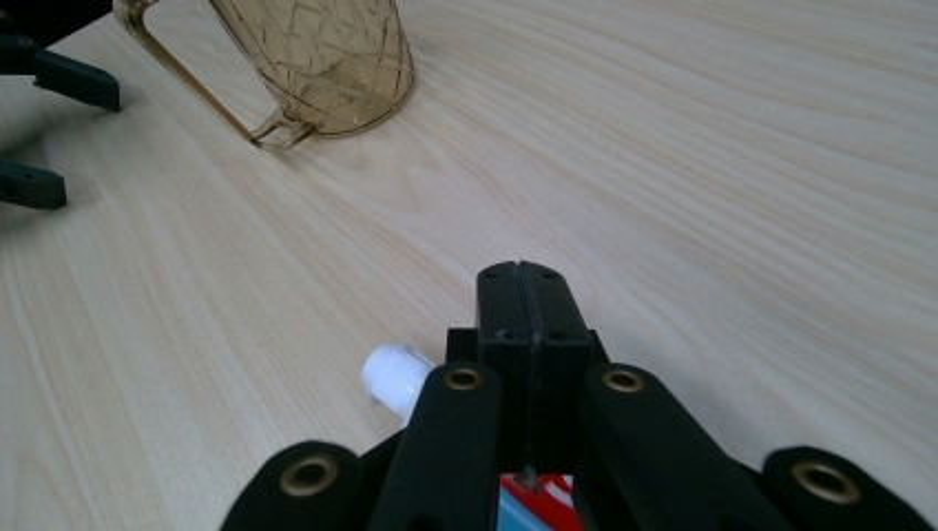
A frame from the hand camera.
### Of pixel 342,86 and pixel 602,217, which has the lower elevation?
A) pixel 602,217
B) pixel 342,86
A)

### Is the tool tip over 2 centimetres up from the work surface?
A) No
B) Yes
B)

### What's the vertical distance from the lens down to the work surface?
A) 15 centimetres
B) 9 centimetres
A)

